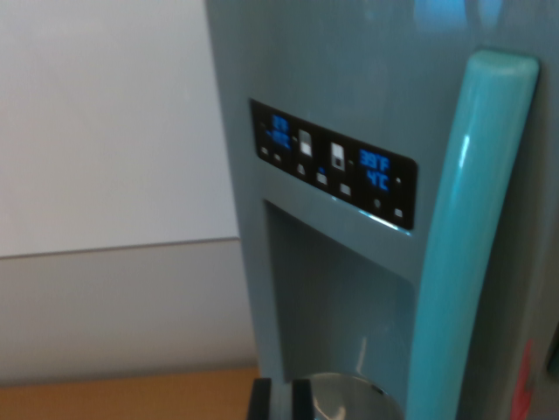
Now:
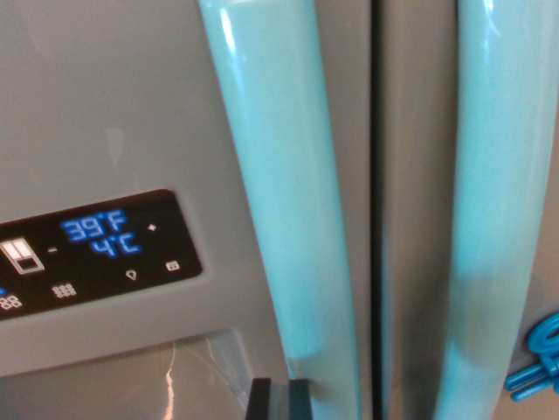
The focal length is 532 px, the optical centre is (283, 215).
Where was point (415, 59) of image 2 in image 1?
out of view
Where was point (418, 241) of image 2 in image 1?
out of view
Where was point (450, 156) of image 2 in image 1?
out of view
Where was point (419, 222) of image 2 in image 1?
out of view
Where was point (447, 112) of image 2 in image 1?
out of view
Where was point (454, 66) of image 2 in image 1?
out of view
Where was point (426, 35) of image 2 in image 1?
out of view
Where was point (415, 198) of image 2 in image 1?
out of view
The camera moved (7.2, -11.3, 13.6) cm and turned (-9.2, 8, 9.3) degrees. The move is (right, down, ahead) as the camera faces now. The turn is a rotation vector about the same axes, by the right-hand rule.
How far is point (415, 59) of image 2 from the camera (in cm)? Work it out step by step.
Match in image 1: out of view, so can't triangulate
Estimated depth ≈ 12.3 cm
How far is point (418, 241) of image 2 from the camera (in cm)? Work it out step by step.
Match in image 1: out of view, so can't triangulate
Estimated depth ≈ 15.1 cm
